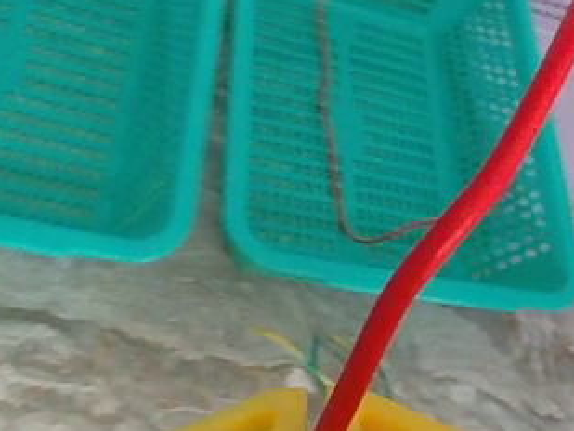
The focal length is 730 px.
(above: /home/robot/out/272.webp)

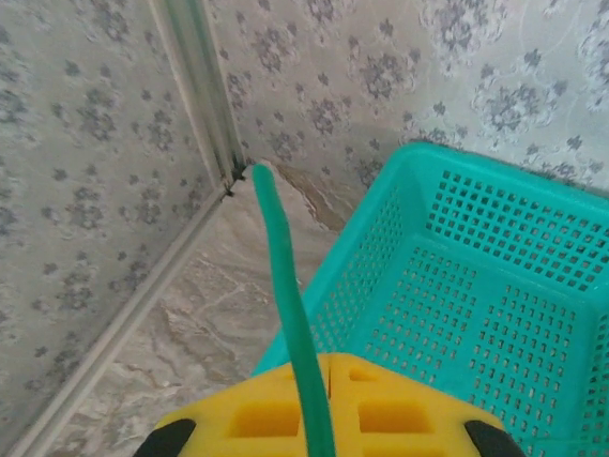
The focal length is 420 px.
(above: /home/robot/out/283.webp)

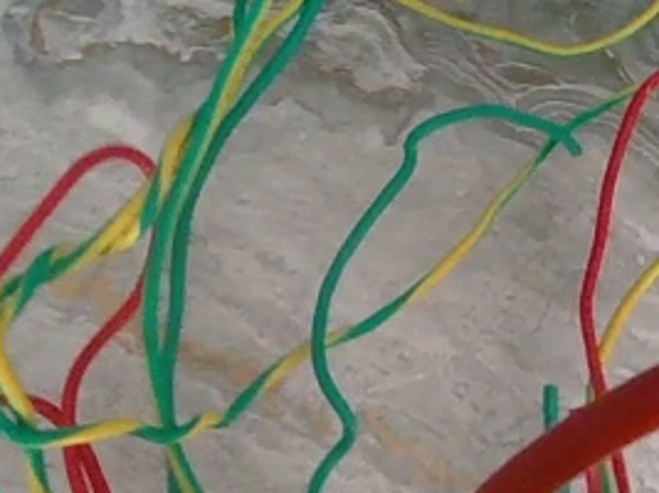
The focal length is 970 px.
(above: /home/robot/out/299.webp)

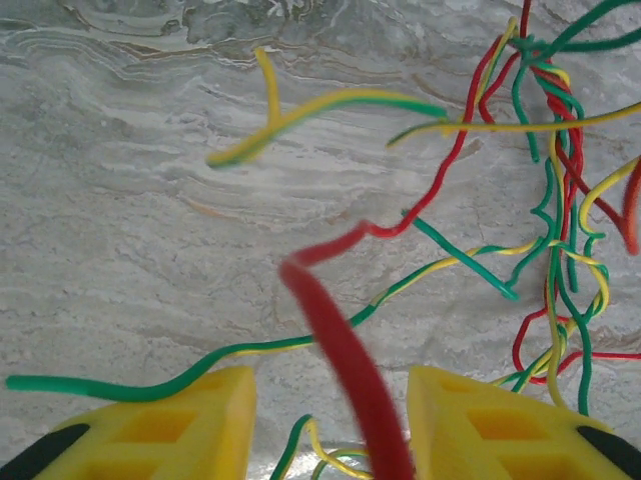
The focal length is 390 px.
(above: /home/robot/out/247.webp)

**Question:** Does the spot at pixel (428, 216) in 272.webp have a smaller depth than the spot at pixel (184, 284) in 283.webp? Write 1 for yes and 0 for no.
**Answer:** 0

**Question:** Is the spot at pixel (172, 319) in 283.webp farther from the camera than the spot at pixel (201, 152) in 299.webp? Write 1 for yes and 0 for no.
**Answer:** 1

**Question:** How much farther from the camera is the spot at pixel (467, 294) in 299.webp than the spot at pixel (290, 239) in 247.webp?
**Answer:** 6.2 cm

